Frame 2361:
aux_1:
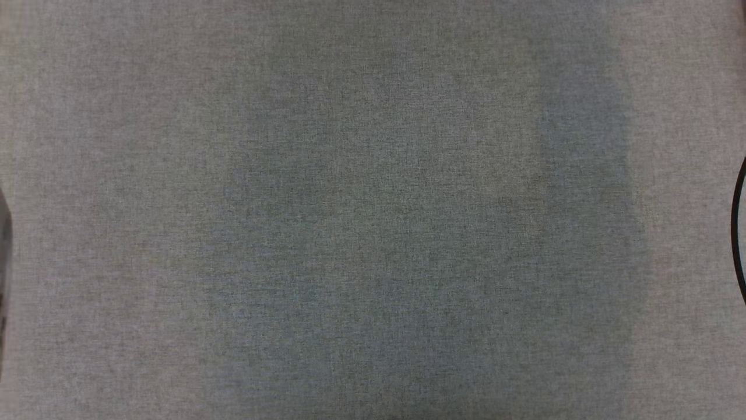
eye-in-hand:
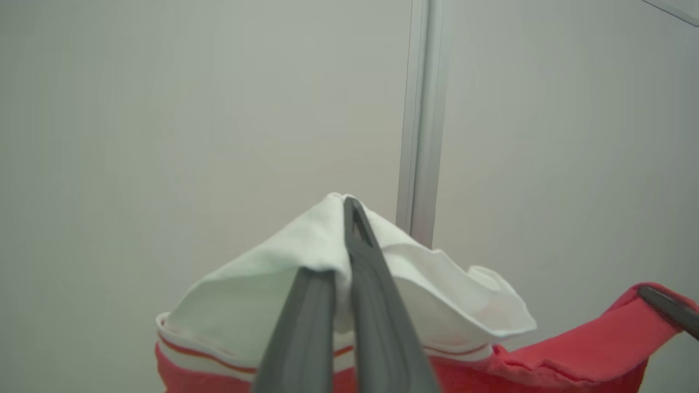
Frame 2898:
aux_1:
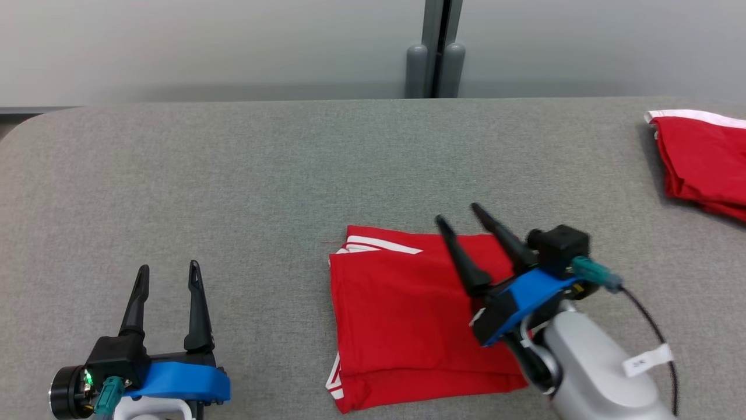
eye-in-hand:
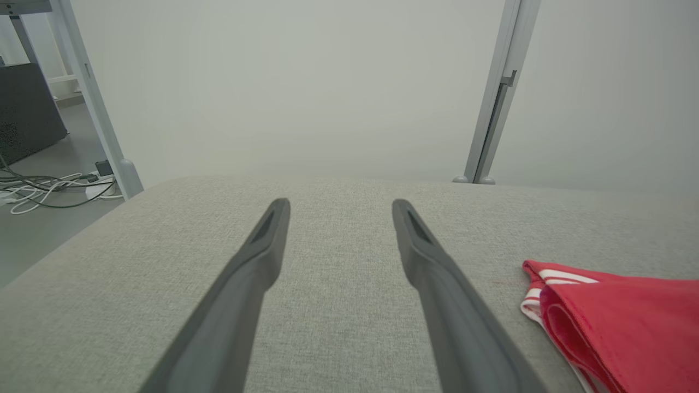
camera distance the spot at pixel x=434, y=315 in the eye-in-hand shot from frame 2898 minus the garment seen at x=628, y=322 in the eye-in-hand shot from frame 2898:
-8.8 centimetres
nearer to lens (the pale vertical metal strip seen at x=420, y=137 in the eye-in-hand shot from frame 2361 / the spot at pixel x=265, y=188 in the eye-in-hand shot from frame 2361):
the spot at pixel x=265, y=188 in the eye-in-hand shot from frame 2361
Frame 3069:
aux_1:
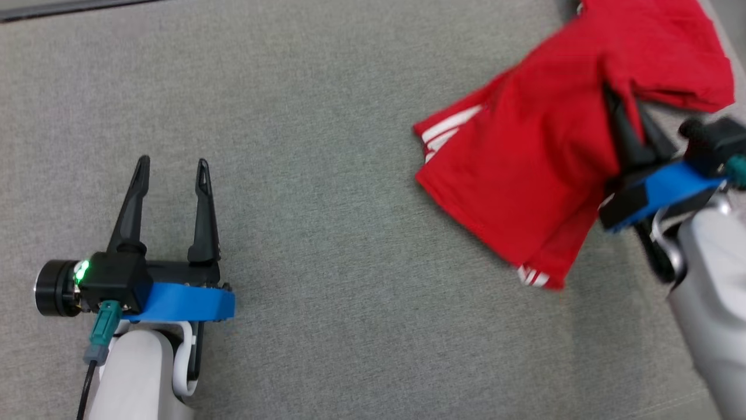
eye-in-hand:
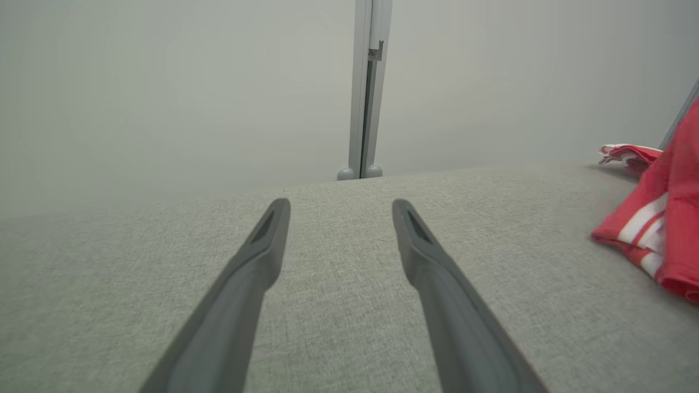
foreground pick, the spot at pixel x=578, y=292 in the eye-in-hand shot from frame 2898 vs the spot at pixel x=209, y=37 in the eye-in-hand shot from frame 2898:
the spot at pixel x=578, y=292 in the eye-in-hand shot from frame 2898
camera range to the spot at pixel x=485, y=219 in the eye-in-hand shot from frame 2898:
31.6 centimetres
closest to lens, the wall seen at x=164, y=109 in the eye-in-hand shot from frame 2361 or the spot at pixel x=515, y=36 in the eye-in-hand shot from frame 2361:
the wall seen at x=164, y=109 in the eye-in-hand shot from frame 2361
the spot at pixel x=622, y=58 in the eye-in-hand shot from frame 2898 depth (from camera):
55.2 centimetres
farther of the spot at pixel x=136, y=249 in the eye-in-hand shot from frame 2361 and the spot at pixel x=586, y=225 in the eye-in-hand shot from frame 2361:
the spot at pixel x=586, y=225 in the eye-in-hand shot from frame 2361
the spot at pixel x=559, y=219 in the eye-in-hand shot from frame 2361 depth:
51.9 centimetres
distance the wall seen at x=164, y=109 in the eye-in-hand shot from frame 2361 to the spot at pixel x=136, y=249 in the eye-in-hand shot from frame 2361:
18.3 centimetres
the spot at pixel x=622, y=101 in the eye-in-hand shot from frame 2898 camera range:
59.3 centimetres
